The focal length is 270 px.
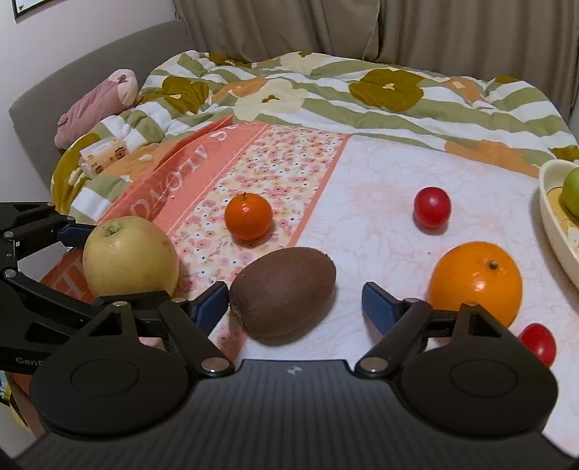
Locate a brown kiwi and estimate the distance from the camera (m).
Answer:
[282,289], 0.140 m

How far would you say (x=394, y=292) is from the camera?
16.6 cm

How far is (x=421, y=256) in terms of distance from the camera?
18.1cm

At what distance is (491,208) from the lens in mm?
200

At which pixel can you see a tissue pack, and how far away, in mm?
[103,154], 635 mm

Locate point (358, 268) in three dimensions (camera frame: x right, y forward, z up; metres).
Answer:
(0.046, 0.183, -0.031)

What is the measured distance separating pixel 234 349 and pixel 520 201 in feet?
0.942

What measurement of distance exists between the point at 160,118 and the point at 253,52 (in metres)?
0.793

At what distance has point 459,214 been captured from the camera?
7.93 inches

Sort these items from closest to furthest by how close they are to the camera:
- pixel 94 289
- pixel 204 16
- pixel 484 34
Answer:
pixel 94 289
pixel 484 34
pixel 204 16

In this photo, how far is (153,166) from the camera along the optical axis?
0.812 feet

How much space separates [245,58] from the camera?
1.303m

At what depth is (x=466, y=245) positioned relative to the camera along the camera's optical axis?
133 millimetres

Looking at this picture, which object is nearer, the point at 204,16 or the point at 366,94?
the point at 366,94

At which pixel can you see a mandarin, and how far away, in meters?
(248, 217), 0.198 meters

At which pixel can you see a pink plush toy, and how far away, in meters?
[98, 105], 0.726 meters

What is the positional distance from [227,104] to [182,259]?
0.808m

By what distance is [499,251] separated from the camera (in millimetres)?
120

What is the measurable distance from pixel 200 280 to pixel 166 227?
2.99 inches

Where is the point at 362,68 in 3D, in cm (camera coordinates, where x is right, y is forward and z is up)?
(27.0, 89.8, 60.5)

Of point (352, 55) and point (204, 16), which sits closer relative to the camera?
point (352, 55)
